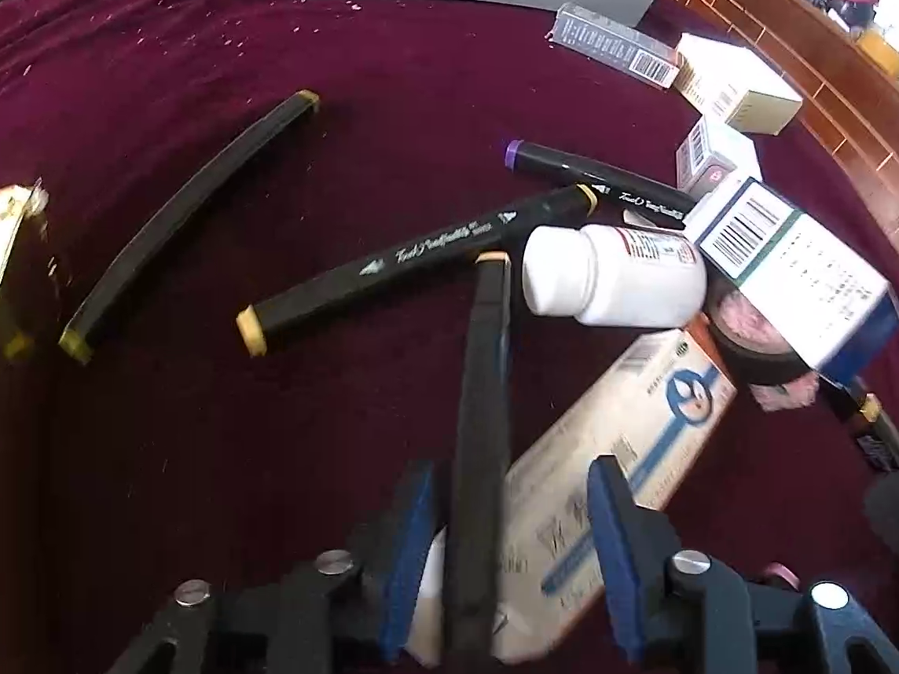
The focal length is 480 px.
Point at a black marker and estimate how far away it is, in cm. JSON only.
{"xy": [459, 242], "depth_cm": 16.1}
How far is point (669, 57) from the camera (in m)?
0.280
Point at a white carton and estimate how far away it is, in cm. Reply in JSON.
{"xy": [730, 82], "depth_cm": 27.3}
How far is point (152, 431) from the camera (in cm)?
11.4
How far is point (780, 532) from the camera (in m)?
0.158
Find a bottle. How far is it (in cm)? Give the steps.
Position in the image: (599, 274)
Edge pixels: (611, 325), (617, 225)
Span in pixels = √((617 − 611)² + (325 − 225)²) = 100 px
Actual span ≈ 3.4 cm
Depth = focal length × actual span / span in pixels = 480 × 3.4 / 100 = 16.3 cm
